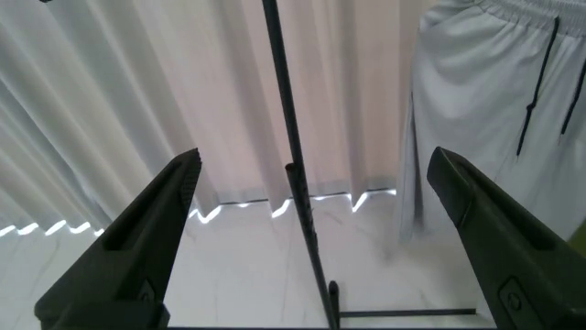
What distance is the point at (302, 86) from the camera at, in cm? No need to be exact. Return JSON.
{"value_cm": 121}
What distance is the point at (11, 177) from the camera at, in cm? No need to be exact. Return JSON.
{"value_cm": 152}
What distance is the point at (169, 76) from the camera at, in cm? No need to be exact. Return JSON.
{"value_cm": 121}
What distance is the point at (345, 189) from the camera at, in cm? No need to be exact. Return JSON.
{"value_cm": 151}
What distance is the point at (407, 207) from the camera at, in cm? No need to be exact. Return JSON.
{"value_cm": 79}
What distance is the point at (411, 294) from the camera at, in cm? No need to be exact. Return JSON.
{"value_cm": 108}
